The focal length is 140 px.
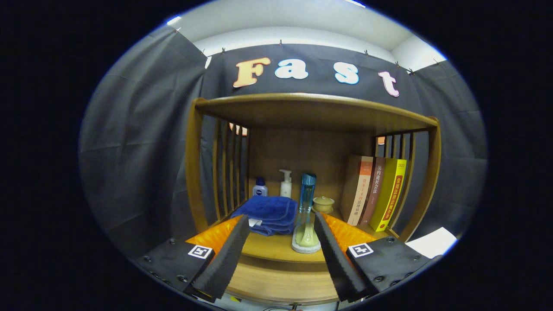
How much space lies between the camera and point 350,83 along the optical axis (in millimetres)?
737

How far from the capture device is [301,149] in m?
0.574

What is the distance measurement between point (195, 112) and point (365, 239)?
1.171 ft

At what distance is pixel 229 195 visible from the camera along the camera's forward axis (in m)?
0.449

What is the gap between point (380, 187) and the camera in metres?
0.366

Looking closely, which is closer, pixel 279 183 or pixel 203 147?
pixel 279 183

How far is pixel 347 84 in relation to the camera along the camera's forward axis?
74.1 cm

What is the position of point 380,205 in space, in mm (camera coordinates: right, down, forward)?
(318, 162, 342)

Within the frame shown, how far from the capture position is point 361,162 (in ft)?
1.236

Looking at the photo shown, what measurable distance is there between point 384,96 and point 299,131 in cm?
77.9

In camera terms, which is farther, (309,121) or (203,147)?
(203,147)

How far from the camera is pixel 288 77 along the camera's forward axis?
803mm

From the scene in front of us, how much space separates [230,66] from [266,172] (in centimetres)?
104.8

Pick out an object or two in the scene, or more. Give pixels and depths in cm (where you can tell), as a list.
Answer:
- countertop [276, 246]: 30.9 cm
- drawer [281, 283]
- wooden cabinet [311, 129]

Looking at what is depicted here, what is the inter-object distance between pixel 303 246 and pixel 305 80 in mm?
999

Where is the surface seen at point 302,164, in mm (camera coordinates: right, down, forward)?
(93, 15, 577)

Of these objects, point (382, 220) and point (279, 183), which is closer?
point (382, 220)

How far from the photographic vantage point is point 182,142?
81.5 cm
